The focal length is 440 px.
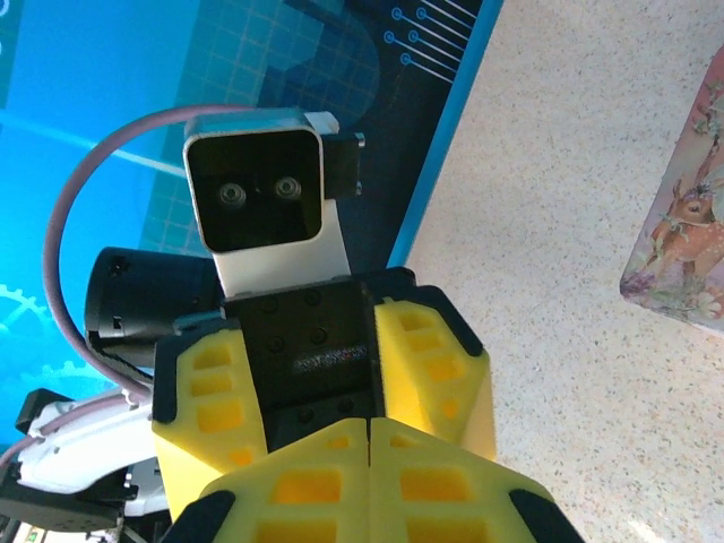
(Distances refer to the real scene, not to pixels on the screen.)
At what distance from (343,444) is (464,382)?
0.05 m

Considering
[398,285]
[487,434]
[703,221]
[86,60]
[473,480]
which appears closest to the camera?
[473,480]

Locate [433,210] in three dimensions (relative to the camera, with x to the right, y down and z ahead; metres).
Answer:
(0.112, -0.104, 0.711)

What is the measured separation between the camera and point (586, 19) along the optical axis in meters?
0.51

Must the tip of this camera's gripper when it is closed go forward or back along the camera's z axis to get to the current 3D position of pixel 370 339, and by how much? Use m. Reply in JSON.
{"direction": "forward", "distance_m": 0.073}

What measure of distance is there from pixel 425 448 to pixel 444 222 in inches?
24.38

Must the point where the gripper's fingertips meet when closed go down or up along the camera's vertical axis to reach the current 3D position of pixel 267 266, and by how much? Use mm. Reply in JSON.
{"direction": "up", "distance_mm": 38}

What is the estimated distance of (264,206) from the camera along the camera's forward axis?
15.0 centimetres

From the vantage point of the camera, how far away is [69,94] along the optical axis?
594 mm

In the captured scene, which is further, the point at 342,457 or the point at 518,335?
the point at 518,335

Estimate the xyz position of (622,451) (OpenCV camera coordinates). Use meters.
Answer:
(0.211, 0.143, 0.356)

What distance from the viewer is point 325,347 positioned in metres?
0.17

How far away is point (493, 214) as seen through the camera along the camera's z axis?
0.57 meters

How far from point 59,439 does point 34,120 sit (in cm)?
46.7

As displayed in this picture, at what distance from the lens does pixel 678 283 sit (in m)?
0.27

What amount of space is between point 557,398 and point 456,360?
13.74 inches

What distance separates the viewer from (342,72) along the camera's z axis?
2.318 feet

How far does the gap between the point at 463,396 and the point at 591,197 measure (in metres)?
0.40

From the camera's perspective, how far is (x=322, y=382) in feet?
0.56

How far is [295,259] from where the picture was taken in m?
0.17

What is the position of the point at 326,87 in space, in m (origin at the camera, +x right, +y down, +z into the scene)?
(-0.060, -0.301, 0.705)

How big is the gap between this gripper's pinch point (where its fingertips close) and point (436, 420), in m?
0.02

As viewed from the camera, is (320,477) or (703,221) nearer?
(320,477)

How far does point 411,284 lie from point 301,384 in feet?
0.19

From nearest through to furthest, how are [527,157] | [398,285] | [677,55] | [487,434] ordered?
[487,434]
[398,285]
[677,55]
[527,157]

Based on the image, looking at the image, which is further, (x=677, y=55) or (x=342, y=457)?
(x=677, y=55)

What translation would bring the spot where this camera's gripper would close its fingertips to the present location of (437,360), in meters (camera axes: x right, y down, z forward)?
(0.020, -0.010, 0.034)
